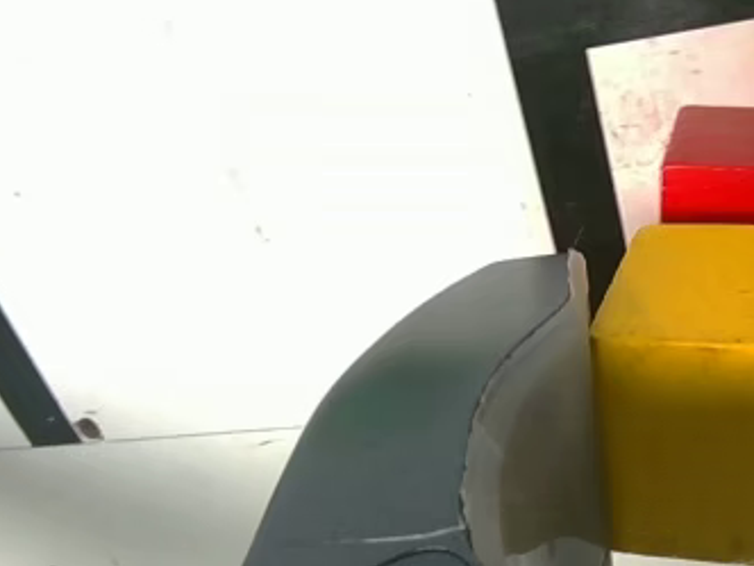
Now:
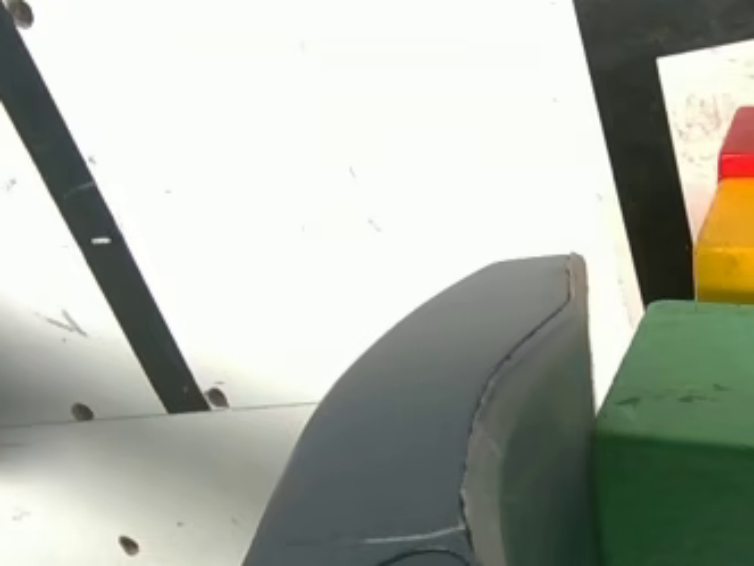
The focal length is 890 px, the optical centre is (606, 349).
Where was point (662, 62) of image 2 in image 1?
[592, 53]
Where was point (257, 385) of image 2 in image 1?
[134, 415]
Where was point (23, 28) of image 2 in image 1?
out of view
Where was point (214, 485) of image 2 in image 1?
[90, 524]
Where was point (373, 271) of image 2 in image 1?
[264, 288]
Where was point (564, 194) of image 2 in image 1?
[482, 202]
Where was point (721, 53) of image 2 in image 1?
[660, 44]
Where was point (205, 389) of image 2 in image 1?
[74, 419]
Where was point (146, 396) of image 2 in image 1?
[4, 427]
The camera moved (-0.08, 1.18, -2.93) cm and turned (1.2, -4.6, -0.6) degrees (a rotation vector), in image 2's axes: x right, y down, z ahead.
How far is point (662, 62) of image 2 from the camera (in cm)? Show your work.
Same point in image 1: (592, 53)
Lens distortion: small
Without the rotation = (592, 53) rotated by (-1.2, 4.6, 0.6) degrees = (666, 73)
Shift in y = 73 - 62 = 11 px
Pixels from centre = 73 - 349 = -276 px
Depth = (focal length * move down - pixels from centre * move ahead) / shift = (890 * 1.18 - (-276) * (-2.93)) / 11 = (1050.2 - 808.68) / 11 = 241.52 / 11 = 22.0 cm
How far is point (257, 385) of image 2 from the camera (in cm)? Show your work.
Same point in image 1: (134, 415)
Lens distortion: small
Without the rotation = (134, 415) rotated by (-1.2, 4.6, 0.6) degrees = (221, 427)
Shift in y = 427 - 385 = 42 px
Pixels from centre = 427 - 349 = 78 px
Depth = (focal length * move down - pixels from centre * move ahead) / shift = (890 * 1.18 - 78 * (-2.93)) / 42 = (1050.2 - (-228.54)) / 42 = 1278.74 / 42 = 30.4 cm
